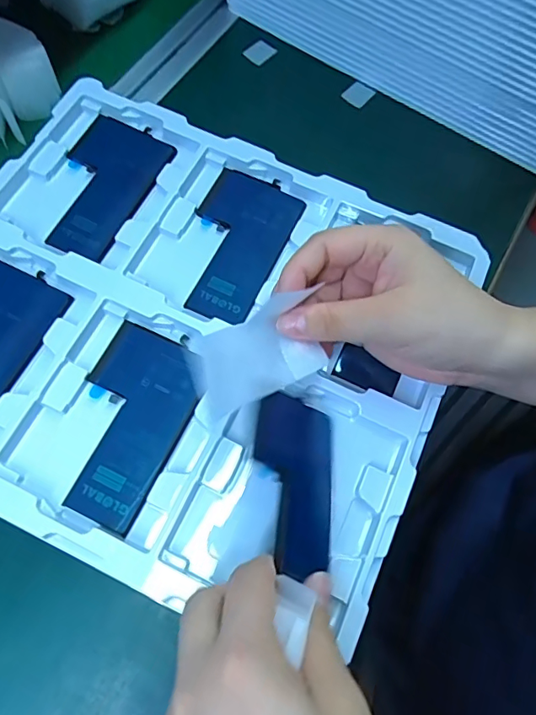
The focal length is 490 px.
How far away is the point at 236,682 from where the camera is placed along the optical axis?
0.172 metres

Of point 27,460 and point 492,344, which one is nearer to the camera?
point 492,344

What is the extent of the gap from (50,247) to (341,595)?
0.896 feet

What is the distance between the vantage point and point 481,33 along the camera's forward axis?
13.55 inches

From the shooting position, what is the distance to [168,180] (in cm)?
34.4

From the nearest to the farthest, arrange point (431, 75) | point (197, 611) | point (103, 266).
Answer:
point (197, 611) → point (103, 266) → point (431, 75)

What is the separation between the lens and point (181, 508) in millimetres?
266

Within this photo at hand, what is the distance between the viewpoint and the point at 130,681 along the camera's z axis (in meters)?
0.261

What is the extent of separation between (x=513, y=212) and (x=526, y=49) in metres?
0.136

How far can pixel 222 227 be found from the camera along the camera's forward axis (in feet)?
1.104

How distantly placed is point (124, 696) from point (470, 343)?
254 millimetres

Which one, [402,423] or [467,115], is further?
[467,115]

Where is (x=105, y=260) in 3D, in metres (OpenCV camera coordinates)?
(-0.105, -0.063, 0.320)

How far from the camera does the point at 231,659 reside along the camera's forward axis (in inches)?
6.97

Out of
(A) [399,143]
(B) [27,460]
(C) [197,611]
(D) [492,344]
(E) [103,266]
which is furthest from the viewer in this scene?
(A) [399,143]

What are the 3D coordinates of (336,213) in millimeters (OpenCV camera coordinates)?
(48, -100, 343)

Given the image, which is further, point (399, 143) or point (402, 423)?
point (399, 143)

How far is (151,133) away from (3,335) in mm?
179

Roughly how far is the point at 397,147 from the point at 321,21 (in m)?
0.118

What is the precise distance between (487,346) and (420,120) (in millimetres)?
260

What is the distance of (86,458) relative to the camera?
276mm

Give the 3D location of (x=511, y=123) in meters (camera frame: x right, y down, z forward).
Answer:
(0.185, -0.178, 0.375)

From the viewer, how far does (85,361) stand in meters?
0.295
